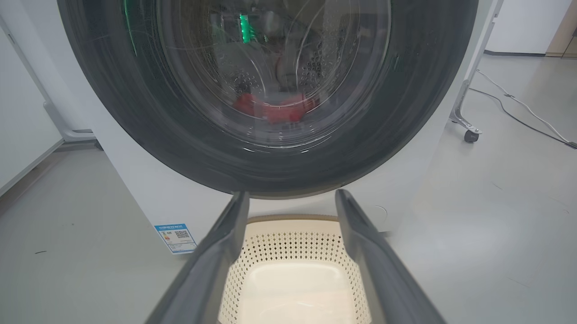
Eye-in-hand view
Which one is less deep in the scene, pixel x=495, y=70 or the red clothes seen at x=275, y=110? red clothes seen at x=275, y=110
Check whether the distance from the camera to pixel x=153, y=134 exceeds 70 cm. No
Compare the depth of pixel x=80, y=44 and the wheeled stand leg seen at x=471, y=135; which is closer to the camera? pixel x=80, y=44
The wheeled stand leg seen at x=471, y=135 is how far from the red clothes seen at x=275, y=110 (cm)? 91.2
Along the viewing direction, how far away is pixel x=297, y=110 (cm)? 38.8
Tell me how far it is between pixel x=203, y=90 and pixel x=153, y=134. Use cm. 9.7
Pixel x=490, y=176 vs pixel x=203, y=90, which is nearer the lens? pixel x=203, y=90
